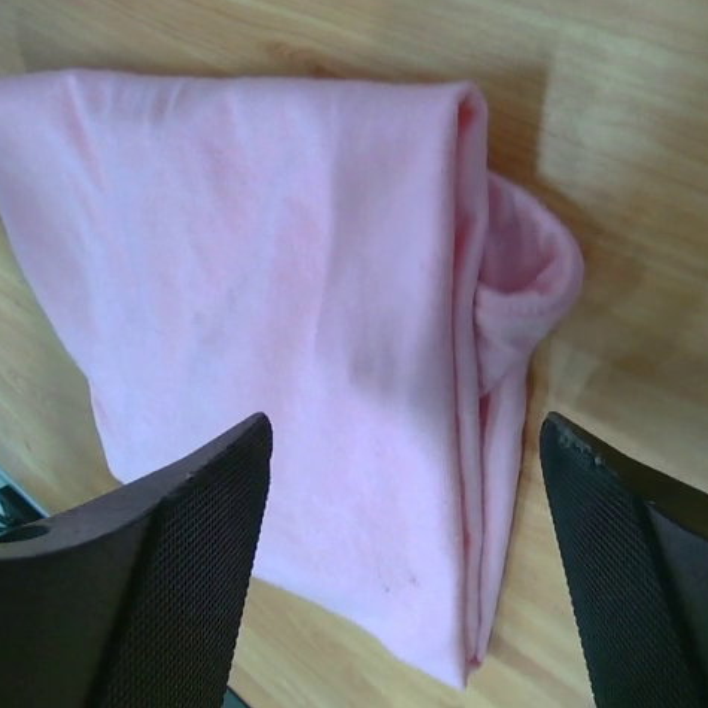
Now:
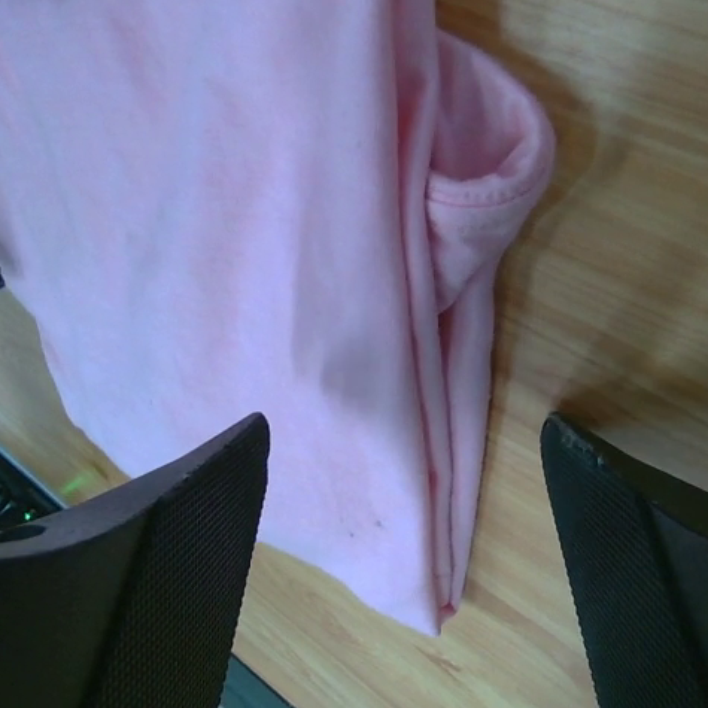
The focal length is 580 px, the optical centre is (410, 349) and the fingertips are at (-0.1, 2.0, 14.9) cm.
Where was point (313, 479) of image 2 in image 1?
[354, 537]
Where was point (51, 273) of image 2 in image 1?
[114, 341]
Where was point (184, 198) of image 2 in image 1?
[254, 291]
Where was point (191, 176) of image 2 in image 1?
[263, 273]
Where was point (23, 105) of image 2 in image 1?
[111, 203]
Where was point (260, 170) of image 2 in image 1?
[327, 274]
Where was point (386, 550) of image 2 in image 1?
[420, 606]
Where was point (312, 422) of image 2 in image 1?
[358, 488]
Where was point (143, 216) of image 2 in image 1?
[213, 301]
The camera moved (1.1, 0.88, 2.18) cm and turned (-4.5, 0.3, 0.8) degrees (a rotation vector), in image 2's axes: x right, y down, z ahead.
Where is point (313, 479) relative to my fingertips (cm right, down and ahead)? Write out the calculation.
Match in image 1: (354, 537)
Lens distortion: small
With the camera's turn undone = (354, 537) rotated by (4.5, -0.3, -0.8) degrees = (354, 489)
Shift in x = 354 - 313 = 41 px
Pixels from centre = 354 - 410 = -56 px
Depth = (focal length * move right - pixels from centre * move ahead) / shift = (580 * 1.1 - (-56) * 2.18) / 41 = (638 - (-122.08)) / 41 = 760.08 / 41 = 18.5 cm
Right of the camera = (x - centre x) * depth / focal length = (313 - 410) * 18.5 / 580 = -3.1 cm
Down from the camera = (y - centre y) * depth / focal length = (479 - 349) * 18.5 / 580 = 4.1 cm
Offset = (right, down, depth) - fingertips = (-3.1, 4.1, 18.5) - (-0.1, 2.0, 14.9) = (-3.0, 2.1, 3.6) cm
If I closed now, would that point be between the fingertips? no
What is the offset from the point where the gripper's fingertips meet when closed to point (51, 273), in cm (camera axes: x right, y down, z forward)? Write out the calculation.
Match in image 1: (114, 341)
Lens distortion: small
With the camera's turn undone = (114, 341) rotated by (4.5, -0.3, -0.8) degrees = (109, 299)
Shift in x = 109 - 51 = 58 px
Pixels from centre = 109 - 410 = -301 px
Depth = (focal length * move right - pixels from centre * move ahead) / shift = (580 * 1.1 - (-301) * 2.18) / 58 = (638 - (-656.18)) / 58 = 1294.18 / 58 = 22.3 cm
Right of the camera: about -14.1 cm
Down from the camera: about -2.9 cm
Offset = (right, down, depth) - fingertips = (-14.1, -2.9, 22.3) - (-0.1, 2.0, 14.9) = (-14.0, -4.9, 7.4) cm
If I closed now, would that point be between the fingertips? no
